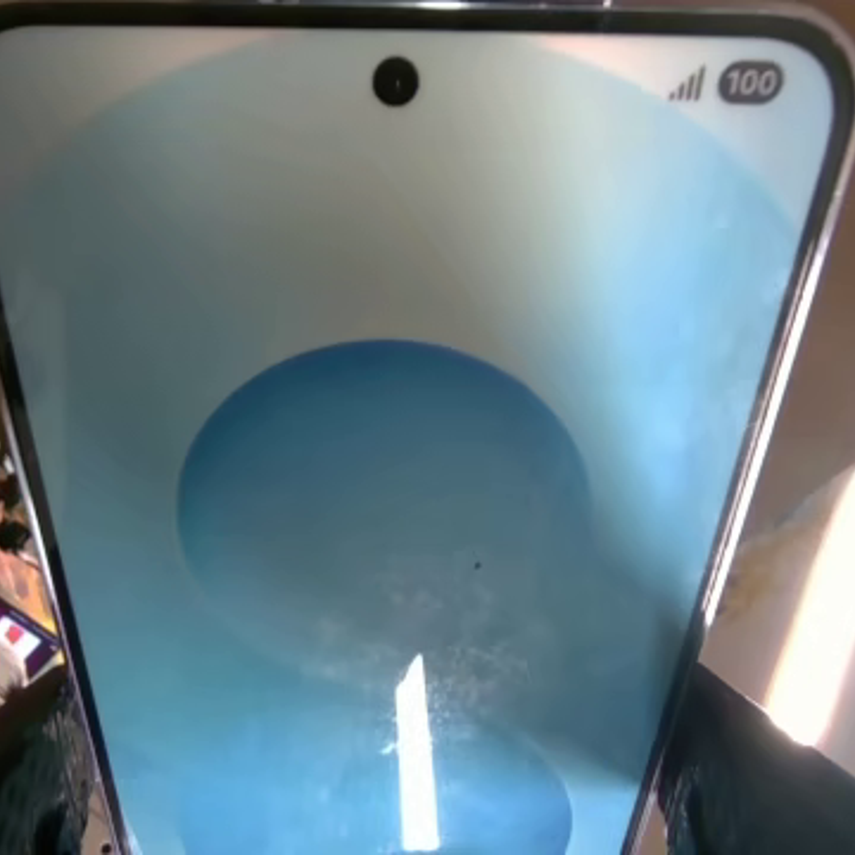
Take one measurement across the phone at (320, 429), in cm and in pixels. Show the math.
Physical size: about 7.4 cm
Endpoints: (10, 429), (768, 429)
Size in pixels = 768 - 10 = 758 px
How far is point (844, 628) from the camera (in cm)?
201.6
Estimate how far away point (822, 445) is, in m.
0.91
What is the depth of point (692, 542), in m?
0.08
